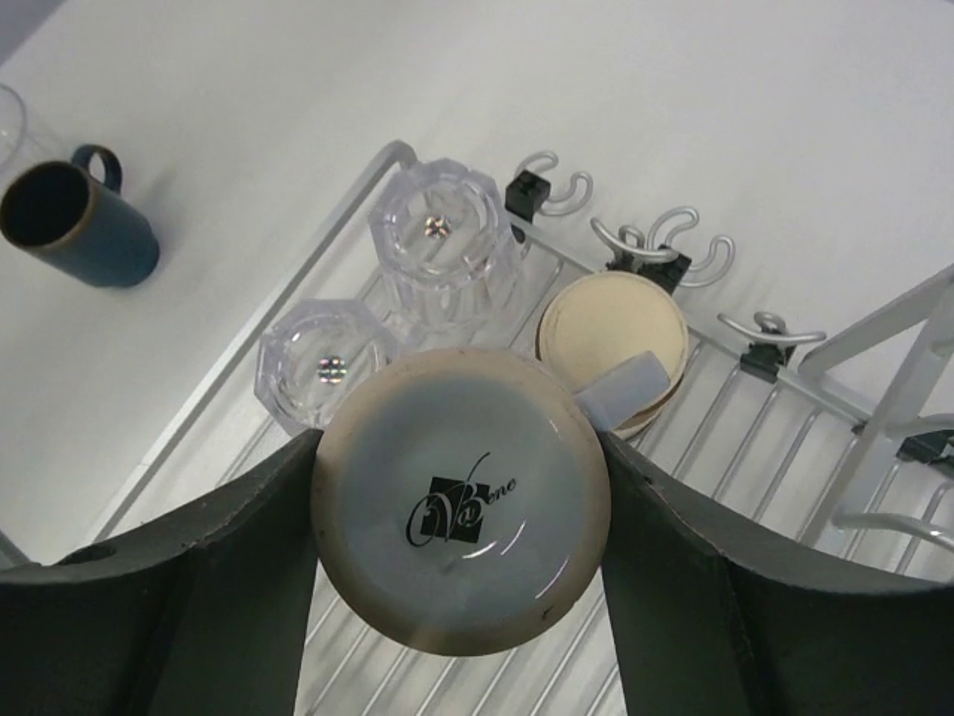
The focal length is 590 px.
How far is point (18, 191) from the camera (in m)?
0.370
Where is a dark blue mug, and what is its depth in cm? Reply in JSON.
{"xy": [67, 217], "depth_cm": 39.3}
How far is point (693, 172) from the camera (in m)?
0.412
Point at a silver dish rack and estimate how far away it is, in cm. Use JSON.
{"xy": [790, 448], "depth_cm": 35.5}
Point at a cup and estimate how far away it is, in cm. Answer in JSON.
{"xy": [462, 484], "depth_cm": 13.2}
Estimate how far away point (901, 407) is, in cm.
16.3
